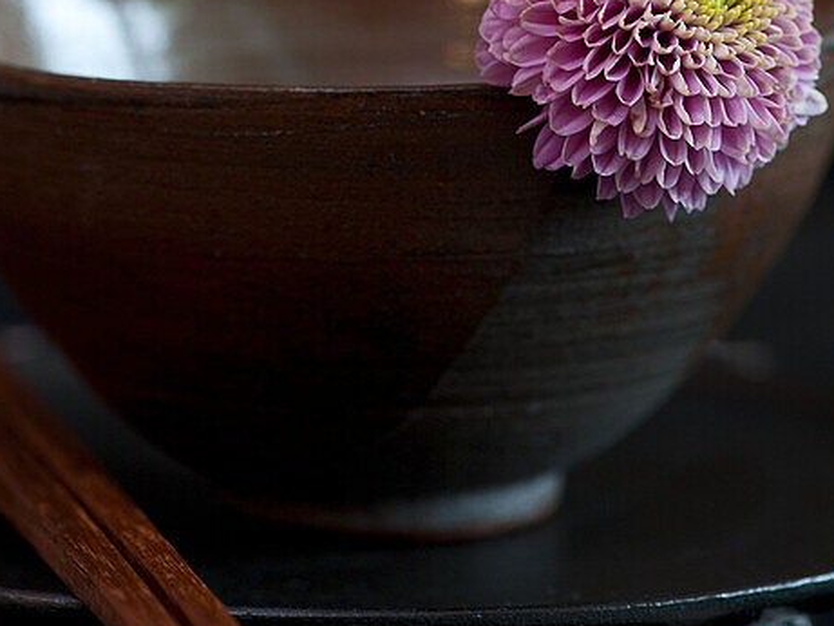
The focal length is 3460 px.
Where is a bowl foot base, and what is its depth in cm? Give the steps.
Position in the image: (424, 511)
Edges: (239, 507), (558, 500)
Size in pixels = sqrt((558 - 239)^2 + (507 - 500)^2) = 319 px
Physical size: about 4.6 cm
Distance = focal length * physical size / size in pixels = 3460 * 4.6 / 319 = 49.9 cm
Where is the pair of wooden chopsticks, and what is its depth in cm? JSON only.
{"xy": [22, 456], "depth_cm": 51.1}
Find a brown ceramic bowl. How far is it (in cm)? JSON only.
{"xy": [326, 225], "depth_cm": 46.6}
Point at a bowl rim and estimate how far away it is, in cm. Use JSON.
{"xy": [248, 89], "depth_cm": 46.4}
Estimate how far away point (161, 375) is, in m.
0.488
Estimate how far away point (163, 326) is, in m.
0.482
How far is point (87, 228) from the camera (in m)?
0.480
